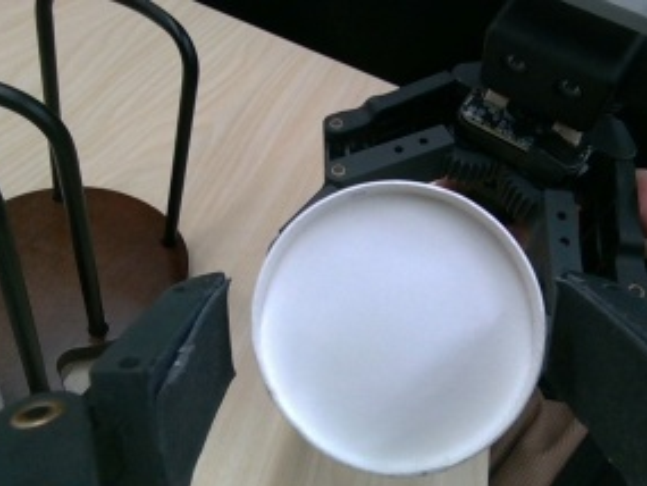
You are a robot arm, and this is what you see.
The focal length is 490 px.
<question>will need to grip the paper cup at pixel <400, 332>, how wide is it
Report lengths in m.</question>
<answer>0.05 meters, roughly.</answer>
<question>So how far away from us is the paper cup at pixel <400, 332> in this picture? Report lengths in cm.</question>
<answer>Close to 9 centimeters.</answer>
